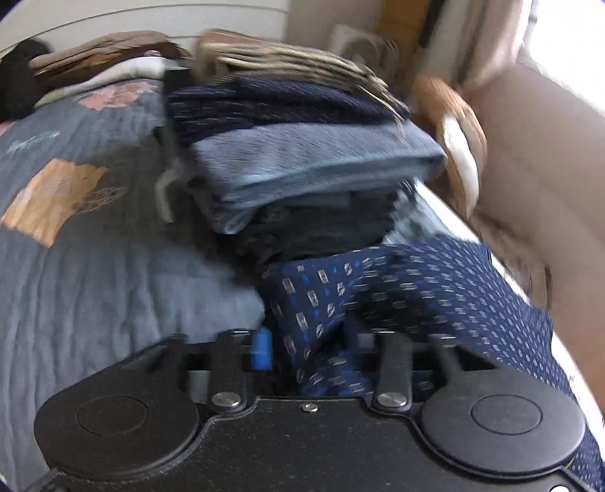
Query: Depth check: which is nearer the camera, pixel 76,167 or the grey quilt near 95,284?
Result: The grey quilt near 95,284
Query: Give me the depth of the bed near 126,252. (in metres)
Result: 0.223 m
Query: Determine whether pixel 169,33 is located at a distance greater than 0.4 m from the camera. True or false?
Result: True
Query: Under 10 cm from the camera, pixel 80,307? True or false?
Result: False
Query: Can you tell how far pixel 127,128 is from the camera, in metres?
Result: 0.399 m
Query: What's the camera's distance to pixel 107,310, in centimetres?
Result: 18.2 cm
